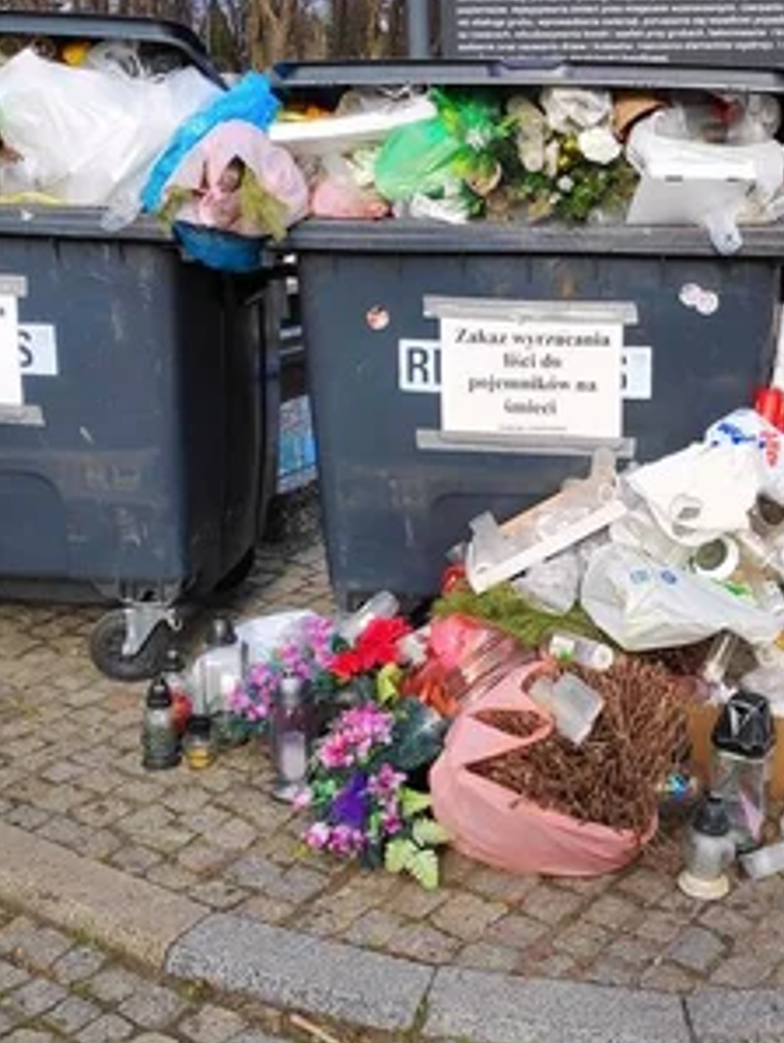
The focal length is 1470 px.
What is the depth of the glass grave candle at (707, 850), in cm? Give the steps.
Endpoints: (722, 800), (701, 901)
Physical size ≈ 21.4 cm
Apparent size = √((722 − 701)² + (901 − 800)²) = 103 px
Depth = focal length × physical size ÷ apparent size = 1470 × 21.4 ÷ 103 = 305.4 cm
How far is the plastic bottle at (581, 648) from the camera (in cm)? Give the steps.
Endpoints: (546, 645), (614, 660)
Physical size ≈ 15.1 cm
Apparent size = √((614 − 546)² + (660 − 645)²) = 70 px
Depth = focal length × physical size ÷ apparent size = 1470 × 15.1 ÷ 70 = 317.1 cm
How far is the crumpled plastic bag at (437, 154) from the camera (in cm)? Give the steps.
Endpoints: (385, 198), (493, 99)
Physical size ≈ 35.5 cm
Apparent size = √((493 − 385)² + (198 − 99)²) = 147 px
Depth = focal length × physical size ÷ apparent size = 1470 × 35.5 ÷ 147 = 355.0 cm
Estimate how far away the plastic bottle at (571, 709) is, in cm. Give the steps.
Endpoints: (533, 682), (588, 738)
Physical size ≈ 16.3 cm
Apparent size = √((588 − 533)² + (738 − 682)²) = 78 px
Depth = focal length × physical size ÷ apparent size = 1470 × 16.3 ÷ 78 = 307.2 cm
